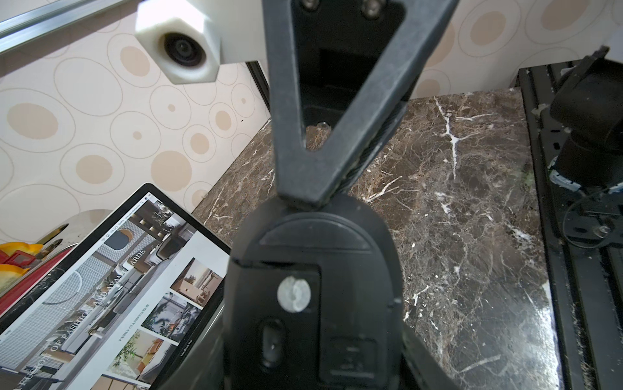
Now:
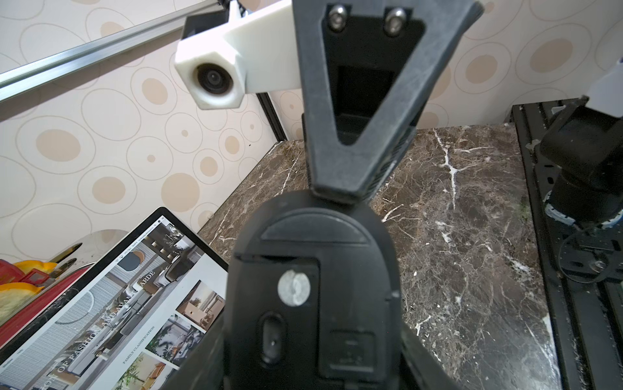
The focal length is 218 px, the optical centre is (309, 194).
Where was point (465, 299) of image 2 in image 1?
[464, 269]
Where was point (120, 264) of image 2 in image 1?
[107, 243]
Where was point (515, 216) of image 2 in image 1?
[518, 185]
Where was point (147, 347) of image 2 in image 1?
[143, 324]
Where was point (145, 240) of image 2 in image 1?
[132, 217]
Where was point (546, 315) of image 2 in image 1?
[546, 281]
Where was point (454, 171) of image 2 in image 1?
[455, 140]
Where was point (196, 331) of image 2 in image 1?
[192, 308]
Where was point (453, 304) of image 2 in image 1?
[451, 274]
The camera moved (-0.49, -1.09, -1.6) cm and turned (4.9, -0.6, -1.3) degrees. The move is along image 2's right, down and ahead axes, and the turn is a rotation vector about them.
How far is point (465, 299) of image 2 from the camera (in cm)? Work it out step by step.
Match in image 1: (464, 269)
Lens distortion: small, but non-square pixels can throw off triangulation
Estimated depth ≈ 28.9 cm
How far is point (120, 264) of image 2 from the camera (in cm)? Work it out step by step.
Match in image 1: (107, 243)
Lens distortion: small
Corrected for the turn = (107, 243) rotated by (-4.9, 0.6, 1.3) degrees = (105, 258)
Disparity in x = 105 − 120 = -15 px
Pixels from centre = 105 − 309 = -204 px
Depth = (focal length × move right − pixels from centre × move ahead) / disparity = (218 × (-0.49) − (-204) × (-1.6)) / (-15) = (-106.82 − 326.4) / (-15) = -433.22 / (-15) = 28.9 cm
